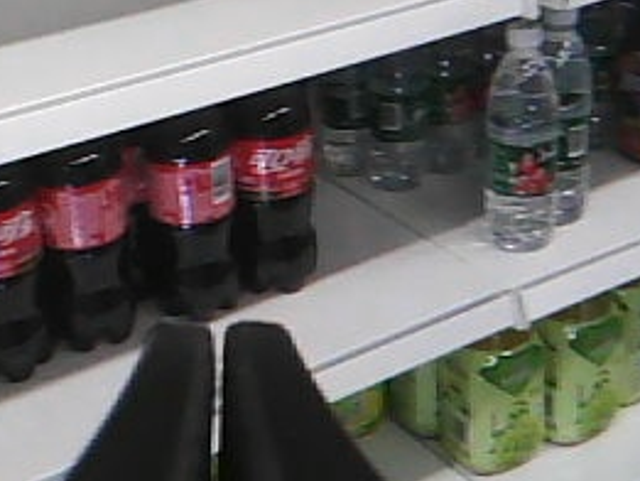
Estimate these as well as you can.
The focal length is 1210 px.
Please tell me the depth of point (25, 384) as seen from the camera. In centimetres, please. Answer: ~101.8 cm.
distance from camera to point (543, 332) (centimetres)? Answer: ~127.0 cm.
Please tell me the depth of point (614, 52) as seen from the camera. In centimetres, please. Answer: ~135.2 cm.
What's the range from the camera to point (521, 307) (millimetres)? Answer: ~1151 mm.
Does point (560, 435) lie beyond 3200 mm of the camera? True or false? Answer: False.
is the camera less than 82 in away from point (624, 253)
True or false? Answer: True.
